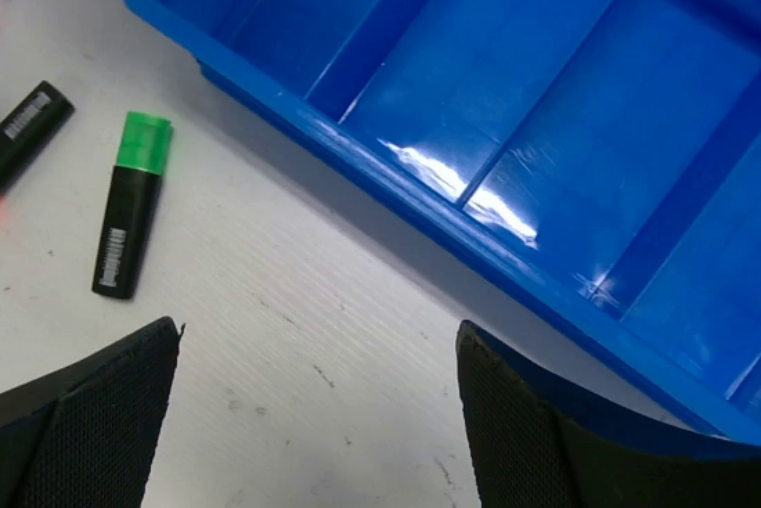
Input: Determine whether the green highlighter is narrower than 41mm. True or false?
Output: true
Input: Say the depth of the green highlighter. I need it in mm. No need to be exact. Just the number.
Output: 301
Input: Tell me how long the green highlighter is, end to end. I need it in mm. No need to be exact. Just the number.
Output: 105
